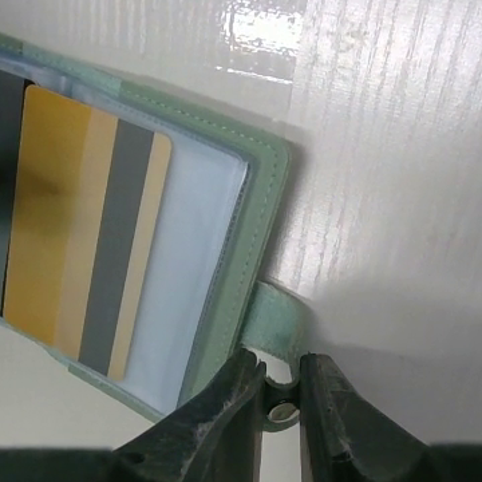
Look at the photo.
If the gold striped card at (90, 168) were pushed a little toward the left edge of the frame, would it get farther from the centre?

Yes

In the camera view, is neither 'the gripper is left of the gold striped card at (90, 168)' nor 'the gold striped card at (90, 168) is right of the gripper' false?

No

